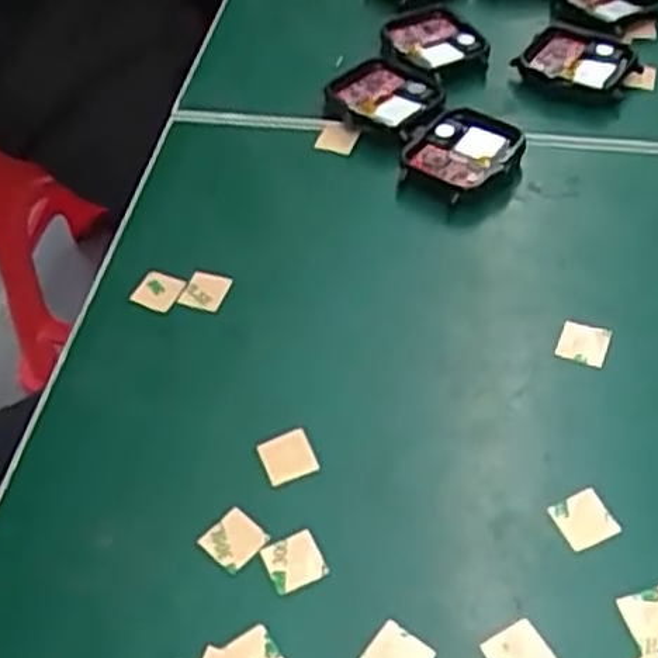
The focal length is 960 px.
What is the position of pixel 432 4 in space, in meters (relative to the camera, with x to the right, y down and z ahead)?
(0.047, -0.148, 0.433)

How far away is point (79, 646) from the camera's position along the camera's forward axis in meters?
0.267

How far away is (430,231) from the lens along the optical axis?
14.26 inches

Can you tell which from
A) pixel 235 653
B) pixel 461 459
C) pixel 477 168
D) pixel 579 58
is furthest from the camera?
pixel 579 58

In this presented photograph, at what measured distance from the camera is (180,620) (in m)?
0.266

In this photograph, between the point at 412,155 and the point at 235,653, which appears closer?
the point at 235,653

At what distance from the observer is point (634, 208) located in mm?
362

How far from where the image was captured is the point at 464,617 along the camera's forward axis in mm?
261

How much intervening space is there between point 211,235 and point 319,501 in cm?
12.2

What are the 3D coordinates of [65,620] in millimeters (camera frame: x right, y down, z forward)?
(-74, 82, 272)

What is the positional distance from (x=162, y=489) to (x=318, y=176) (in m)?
0.153

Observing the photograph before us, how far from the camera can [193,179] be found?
38.8 centimetres

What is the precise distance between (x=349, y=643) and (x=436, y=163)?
0.614 feet

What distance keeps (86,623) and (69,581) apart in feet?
0.048

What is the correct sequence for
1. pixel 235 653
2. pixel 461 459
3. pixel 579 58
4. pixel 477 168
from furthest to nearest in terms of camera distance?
pixel 579 58 > pixel 477 168 > pixel 461 459 > pixel 235 653

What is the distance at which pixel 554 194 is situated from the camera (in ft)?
1.197

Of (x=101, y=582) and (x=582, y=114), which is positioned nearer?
(x=101, y=582)

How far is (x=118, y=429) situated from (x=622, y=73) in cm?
25.3

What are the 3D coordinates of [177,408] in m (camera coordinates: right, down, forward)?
(-0.049, 0.026, 0.314)

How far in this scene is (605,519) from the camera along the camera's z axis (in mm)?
276

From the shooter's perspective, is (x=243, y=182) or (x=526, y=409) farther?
(x=243, y=182)

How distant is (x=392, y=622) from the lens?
0.260 metres

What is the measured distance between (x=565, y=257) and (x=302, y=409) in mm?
109
